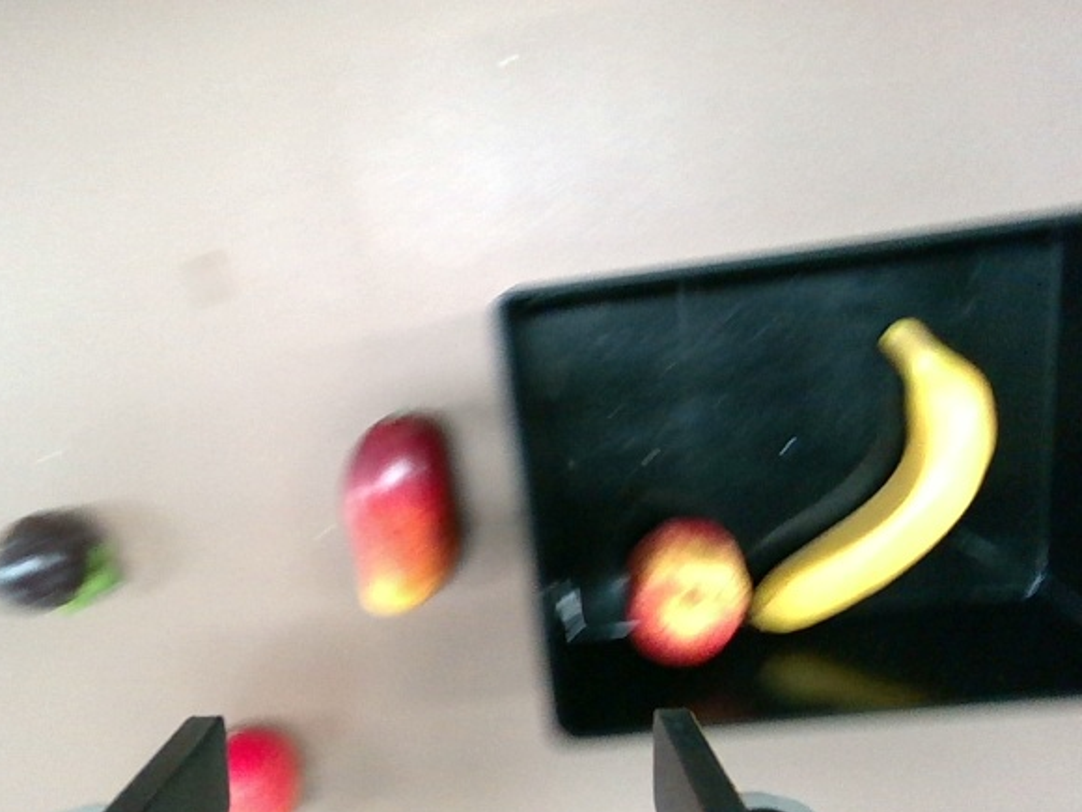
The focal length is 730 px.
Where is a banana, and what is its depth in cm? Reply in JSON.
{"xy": [909, 497], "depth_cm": 40.2}
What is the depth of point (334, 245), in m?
0.419
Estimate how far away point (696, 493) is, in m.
0.445
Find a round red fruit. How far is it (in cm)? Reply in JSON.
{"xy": [256, 794], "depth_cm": 46.1}
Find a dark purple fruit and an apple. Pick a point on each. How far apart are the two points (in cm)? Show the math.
Dark purple fruit: pixel (51, 560), depth ~ 43.7 cm
Apple: pixel (691, 592), depth ~ 40.3 cm
Difference in the image plane ~ 38.0 cm
Depth difference = 43.7 - 40.3 = 3.4 cm
Straight-line distance = sqrt(difference in the image plane**2 + depth difference**2) = sqrt(38.0**2 + 3.4**2) = 38.2 cm
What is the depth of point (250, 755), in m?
0.469
